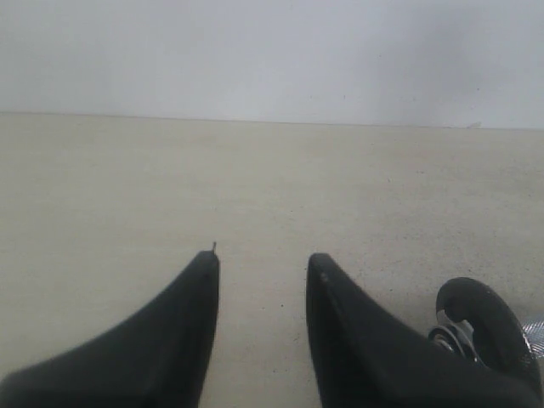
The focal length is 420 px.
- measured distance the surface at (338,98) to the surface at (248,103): 14 centimeters
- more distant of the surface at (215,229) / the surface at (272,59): the surface at (272,59)
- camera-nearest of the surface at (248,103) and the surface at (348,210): the surface at (348,210)
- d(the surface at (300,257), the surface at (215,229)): 9 centimeters
